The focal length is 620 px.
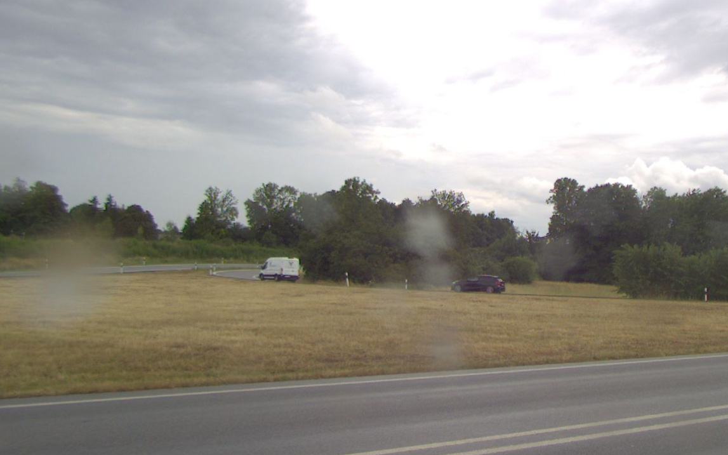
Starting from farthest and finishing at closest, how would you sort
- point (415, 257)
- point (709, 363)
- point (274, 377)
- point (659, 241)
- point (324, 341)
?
point (415, 257), point (659, 241), point (324, 341), point (709, 363), point (274, 377)

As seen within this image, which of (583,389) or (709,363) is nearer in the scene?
(583,389)

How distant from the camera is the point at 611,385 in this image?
8.22 metres

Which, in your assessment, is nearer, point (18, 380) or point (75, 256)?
point (18, 380)

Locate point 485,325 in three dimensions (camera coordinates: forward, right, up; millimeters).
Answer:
(16966, 3368, -2622)

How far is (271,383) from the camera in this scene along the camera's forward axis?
8.86 m

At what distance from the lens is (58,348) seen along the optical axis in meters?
12.3

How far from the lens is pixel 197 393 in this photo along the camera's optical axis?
8031 millimetres

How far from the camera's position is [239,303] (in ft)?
86.0

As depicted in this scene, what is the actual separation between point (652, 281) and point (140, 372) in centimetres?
5694

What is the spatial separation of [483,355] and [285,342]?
14.1 ft

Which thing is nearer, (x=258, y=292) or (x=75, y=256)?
(x=258, y=292)

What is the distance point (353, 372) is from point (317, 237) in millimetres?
64348

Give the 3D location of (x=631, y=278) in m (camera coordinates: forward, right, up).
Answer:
(57.94, 26.11, -4.66)

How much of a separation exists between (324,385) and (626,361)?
225 inches

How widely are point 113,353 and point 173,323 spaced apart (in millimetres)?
4771

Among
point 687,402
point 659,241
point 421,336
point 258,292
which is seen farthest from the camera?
point 659,241

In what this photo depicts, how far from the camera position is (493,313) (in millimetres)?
21257

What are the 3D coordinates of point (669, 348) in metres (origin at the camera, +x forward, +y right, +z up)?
(12.58, 6.60, -2.49)

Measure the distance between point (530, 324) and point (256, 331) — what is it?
766cm

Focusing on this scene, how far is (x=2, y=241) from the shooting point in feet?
255

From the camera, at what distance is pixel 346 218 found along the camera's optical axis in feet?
262

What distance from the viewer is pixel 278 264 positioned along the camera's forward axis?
63.4m
